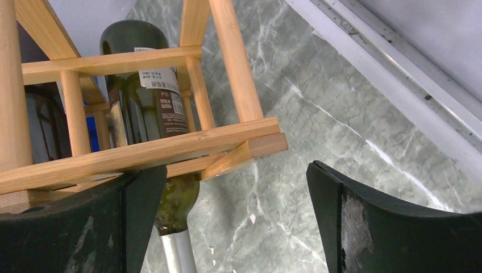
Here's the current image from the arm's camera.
If the photo were mistakenly rotated 180 degrees and then flipped left-to-right, which side of centre would the wine bottle at (x=144, y=95) be on, right or left?
=> left
If this photo were rotated a quarter turn clockwise, which part would the wine bottle at (x=144, y=95) end up in, bottom or top?
=> top
